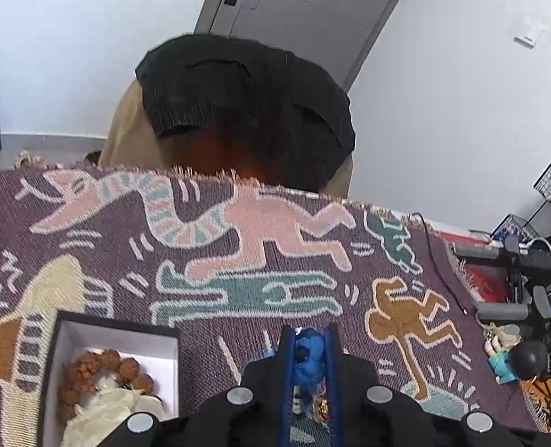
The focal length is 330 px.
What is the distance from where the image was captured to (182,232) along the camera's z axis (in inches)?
15.54

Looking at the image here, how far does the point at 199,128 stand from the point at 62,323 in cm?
41.8

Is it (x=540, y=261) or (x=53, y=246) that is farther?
(x=540, y=261)

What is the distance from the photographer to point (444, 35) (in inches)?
42.56

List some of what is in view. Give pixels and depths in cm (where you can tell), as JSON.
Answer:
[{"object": "black garment", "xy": [251, 102], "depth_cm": 60.2}, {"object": "blue braided bracelet", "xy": [310, 355]}, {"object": "brown bead bracelet", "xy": [107, 366]}]

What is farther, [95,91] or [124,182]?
[95,91]

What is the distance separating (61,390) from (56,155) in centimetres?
166.9

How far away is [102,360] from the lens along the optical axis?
0.724 feet

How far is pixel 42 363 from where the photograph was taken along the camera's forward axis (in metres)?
0.215

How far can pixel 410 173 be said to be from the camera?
1.249m

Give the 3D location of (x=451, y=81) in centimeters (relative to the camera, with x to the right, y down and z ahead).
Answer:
(66.3, -57.4, 105.8)

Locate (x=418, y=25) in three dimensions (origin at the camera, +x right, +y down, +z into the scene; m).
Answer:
(0.631, -0.945, 1.216)

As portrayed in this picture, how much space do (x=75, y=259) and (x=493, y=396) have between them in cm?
57.6

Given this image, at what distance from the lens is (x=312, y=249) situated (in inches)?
17.91

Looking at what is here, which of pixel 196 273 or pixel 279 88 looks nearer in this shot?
pixel 196 273

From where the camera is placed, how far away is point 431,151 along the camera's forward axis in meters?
1.147

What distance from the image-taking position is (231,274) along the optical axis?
1.225 feet

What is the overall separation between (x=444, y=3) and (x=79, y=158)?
74.99 inches
